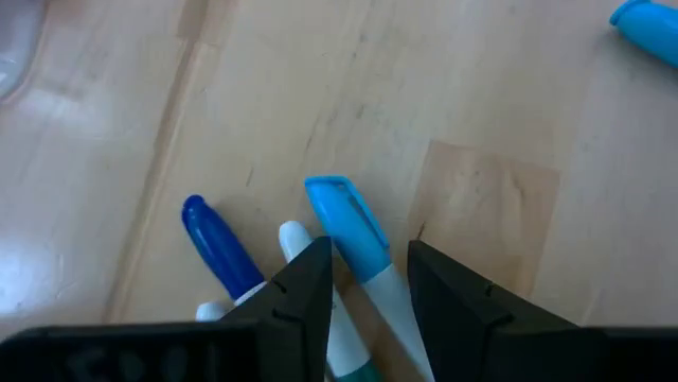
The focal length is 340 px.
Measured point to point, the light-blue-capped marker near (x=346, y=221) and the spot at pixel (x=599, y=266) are 0.08 m apart.
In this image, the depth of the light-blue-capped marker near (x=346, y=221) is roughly 0.11 m.
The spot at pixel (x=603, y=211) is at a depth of 0.11 m.
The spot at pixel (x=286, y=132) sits 0.13 m from the camera.
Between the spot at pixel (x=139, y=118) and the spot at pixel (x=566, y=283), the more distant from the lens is the spot at pixel (x=139, y=118).
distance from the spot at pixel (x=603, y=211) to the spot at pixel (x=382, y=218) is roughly 0.07 m
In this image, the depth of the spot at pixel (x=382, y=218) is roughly 0.12 m.
